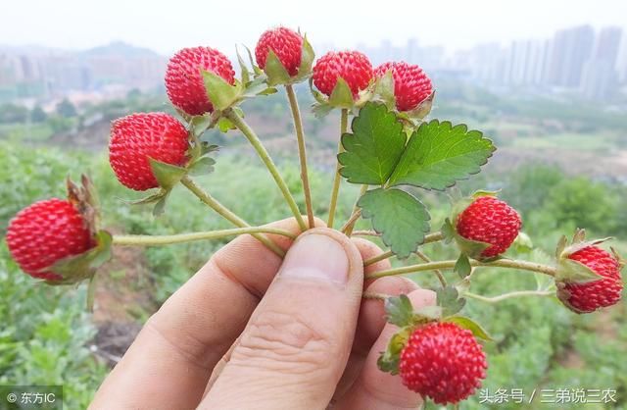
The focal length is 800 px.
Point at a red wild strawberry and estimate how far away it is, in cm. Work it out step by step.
Pixel: (47, 236)
Edge pixels: (12, 255), (82, 217)
Size in the image = √((82 − 12)² + (255 − 217)²) = 80 px
Physical size ≈ 1.7 cm
Depth = focal length × physical size / size in the image = 800 × 1.7 / 80 = 17.0 cm
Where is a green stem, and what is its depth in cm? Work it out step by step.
Pixel: (473, 263)
Edge pixels: (365, 277), (555, 269)
Size in the image = √((555 − 365)² + (277 − 269)²) = 190 px
Physical size ≈ 4.5 cm
Depth = focal length × physical size / size in the image = 800 × 4.5 / 190 = 18.9 cm
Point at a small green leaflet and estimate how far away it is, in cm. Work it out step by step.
Pixel: (441, 156)
Edge pixels: (390, 177), (490, 140)
Size in the image = √((490 − 390)² + (177 − 140)²) = 107 px
Physical size ≈ 2.5 cm
Depth = focal length × physical size / size in the image = 800 × 2.5 / 107 = 18.7 cm
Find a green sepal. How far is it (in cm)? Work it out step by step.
Pixel: (82, 262)
Edge pixels: (48, 283), (112, 242)
Size in the image = √((112 − 48)² + (283 − 242)²) = 76 px
Physical size ≈ 1.6 cm
Depth = focal length × physical size / size in the image = 800 × 1.6 / 76 = 16.8 cm
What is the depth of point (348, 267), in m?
0.21
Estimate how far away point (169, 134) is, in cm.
18.7
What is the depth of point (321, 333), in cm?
20.4
